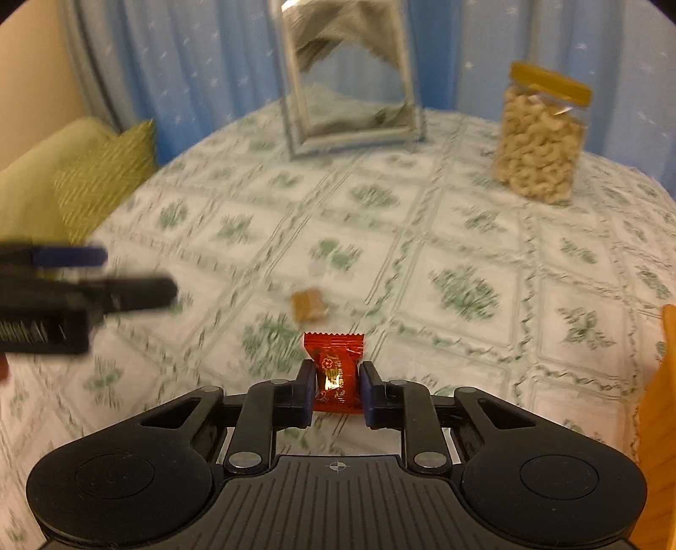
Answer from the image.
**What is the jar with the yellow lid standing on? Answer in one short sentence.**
The jar is standing on a table covered with a white and green patterned cloth.

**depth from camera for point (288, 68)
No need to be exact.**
Approx. 11 inches

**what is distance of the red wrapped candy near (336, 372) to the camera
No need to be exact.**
Approx. 5 inches

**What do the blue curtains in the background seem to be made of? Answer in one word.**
Fabric

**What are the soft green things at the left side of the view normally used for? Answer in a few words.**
Resting or leaning on

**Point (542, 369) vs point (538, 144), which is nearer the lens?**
Point (542, 369)

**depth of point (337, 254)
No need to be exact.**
Approx. 9 inches

